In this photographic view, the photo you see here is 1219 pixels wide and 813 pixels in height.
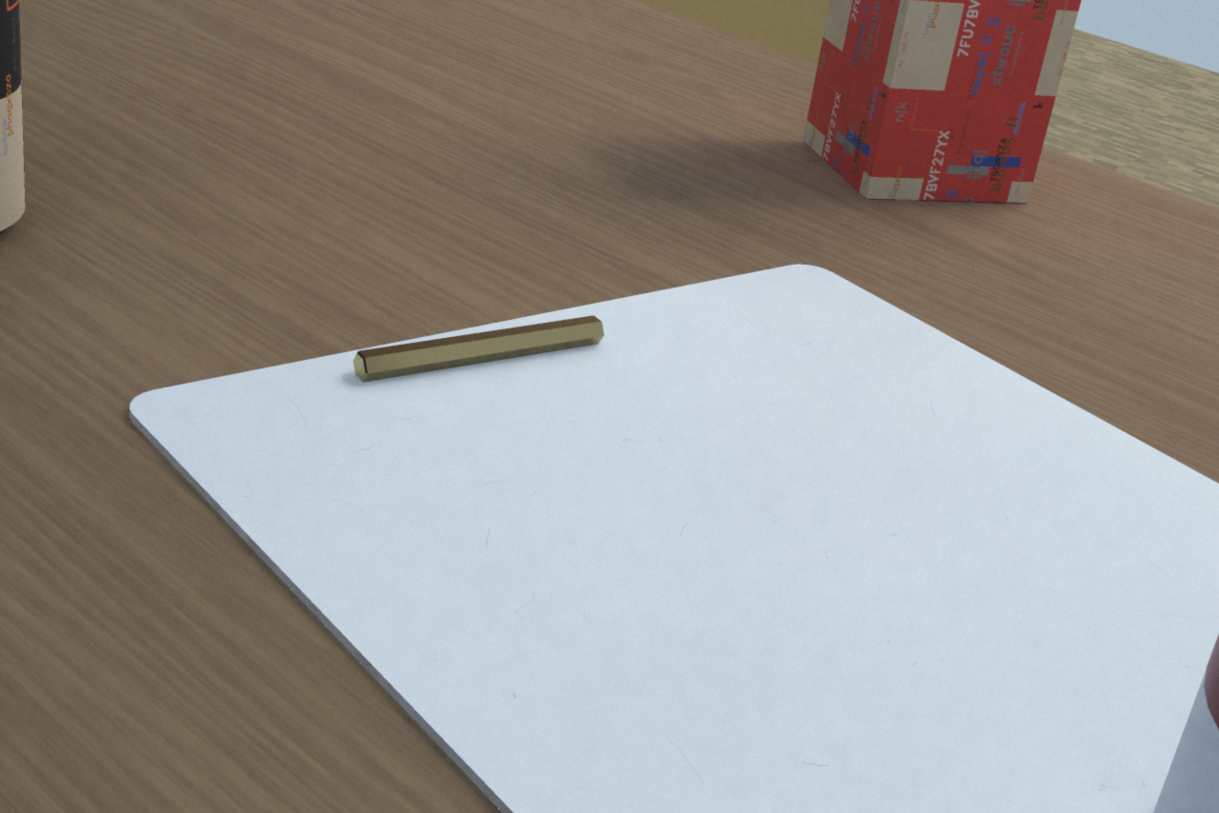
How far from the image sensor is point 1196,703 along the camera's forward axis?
30.9cm

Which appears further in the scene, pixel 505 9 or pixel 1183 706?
pixel 505 9

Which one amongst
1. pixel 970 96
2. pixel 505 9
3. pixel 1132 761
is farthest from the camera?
pixel 505 9

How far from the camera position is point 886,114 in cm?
63.5

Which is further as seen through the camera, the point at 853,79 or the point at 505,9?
the point at 505,9

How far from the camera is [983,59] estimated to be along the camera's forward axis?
0.635 metres

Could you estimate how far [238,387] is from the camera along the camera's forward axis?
44.1 cm

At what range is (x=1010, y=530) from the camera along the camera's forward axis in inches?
16.88

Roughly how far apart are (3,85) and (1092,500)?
1.092ft

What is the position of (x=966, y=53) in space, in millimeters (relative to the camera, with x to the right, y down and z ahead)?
(136, -135, 632)

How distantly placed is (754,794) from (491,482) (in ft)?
0.403

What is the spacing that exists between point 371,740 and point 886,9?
40.6 centimetres

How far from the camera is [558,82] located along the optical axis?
2.418ft

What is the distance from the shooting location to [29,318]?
46.6 cm

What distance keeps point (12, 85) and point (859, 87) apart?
1.059 feet

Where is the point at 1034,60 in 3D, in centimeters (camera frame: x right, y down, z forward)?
(16.5, -13.4, 64.2)

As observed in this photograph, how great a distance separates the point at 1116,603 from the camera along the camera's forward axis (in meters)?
0.404

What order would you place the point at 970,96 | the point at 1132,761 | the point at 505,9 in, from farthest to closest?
the point at 505,9 > the point at 970,96 > the point at 1132,761

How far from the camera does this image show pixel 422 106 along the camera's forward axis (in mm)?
681

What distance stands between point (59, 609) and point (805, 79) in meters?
0.532

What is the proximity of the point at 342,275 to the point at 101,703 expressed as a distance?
0.220 meters

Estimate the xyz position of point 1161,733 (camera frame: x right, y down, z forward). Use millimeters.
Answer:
(120, 71, 359)
